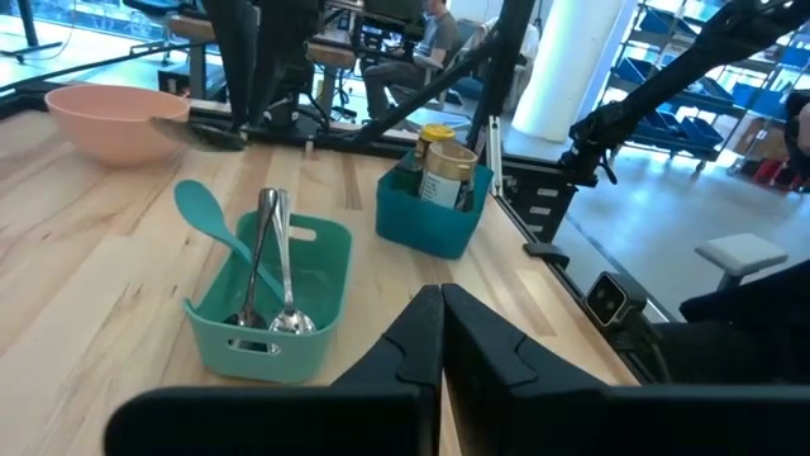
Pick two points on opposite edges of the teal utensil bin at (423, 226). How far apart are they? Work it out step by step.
Actual size ≈ 11.9 cm
Edges: (377, 188), (480, 217)
Size in pixels = √((480 − 377)² + (217 − 188)²) = 107 px
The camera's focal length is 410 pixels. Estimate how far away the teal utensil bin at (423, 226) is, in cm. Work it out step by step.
Distance = focal length × actual size ÷ size in pixels = 410 × 11.9 ÷ 107 = 45.6 cm
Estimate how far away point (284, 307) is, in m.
0.335
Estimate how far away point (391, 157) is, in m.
0.749
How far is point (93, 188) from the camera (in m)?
0.464
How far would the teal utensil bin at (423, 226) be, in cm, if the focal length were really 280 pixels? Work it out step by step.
Distance = focal length × actual size ÷ size in pixels = 280 × 11.9 ÷ 107 = 31.1 cm
